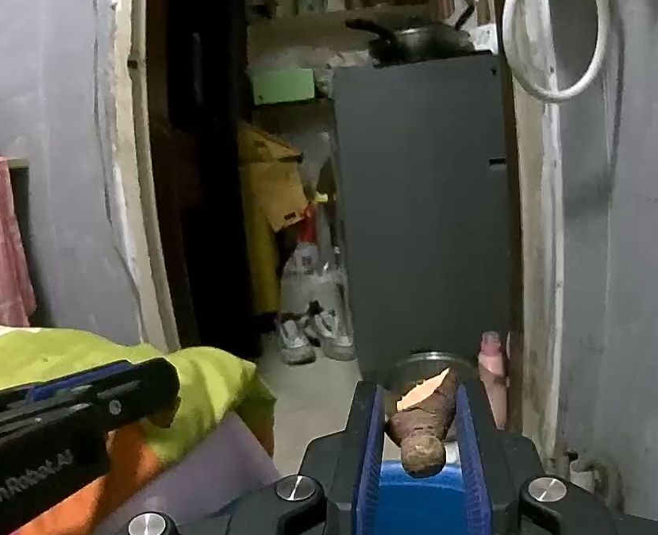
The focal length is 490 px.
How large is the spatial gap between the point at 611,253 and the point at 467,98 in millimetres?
539

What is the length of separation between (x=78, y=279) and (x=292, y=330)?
0.890 m

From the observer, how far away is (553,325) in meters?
0.799

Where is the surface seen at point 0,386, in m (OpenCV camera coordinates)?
(-0.300, 0.102, 0.356)

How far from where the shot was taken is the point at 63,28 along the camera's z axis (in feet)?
2.438

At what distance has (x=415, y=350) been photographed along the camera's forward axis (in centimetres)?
121.2

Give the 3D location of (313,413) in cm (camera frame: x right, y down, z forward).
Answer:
(-4.9, 38.3, 125.4)

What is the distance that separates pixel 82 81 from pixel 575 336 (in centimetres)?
101.7

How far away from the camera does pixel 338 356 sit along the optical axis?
1565mm

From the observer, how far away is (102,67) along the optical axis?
76.3 cm

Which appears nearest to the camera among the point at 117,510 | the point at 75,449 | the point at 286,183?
the point at 75,449

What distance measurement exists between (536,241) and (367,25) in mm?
720

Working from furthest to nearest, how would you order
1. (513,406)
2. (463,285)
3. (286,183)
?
(286,183), (463,285), (513,406)

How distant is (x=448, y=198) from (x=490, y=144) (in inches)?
6.71

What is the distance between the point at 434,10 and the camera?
5.988 feet

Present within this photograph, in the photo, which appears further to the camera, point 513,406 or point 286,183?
point 286,183

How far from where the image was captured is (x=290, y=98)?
1837 millimetres

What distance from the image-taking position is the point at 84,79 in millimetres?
767

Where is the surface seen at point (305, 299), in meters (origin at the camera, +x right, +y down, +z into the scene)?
(-0.081, 0.112, 1.707)

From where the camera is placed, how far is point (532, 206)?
0.782m

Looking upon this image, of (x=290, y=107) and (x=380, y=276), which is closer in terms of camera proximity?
(x=380, y=276)

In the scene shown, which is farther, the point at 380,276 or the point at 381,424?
the point at 380,276

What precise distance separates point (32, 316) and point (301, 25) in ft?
5.216
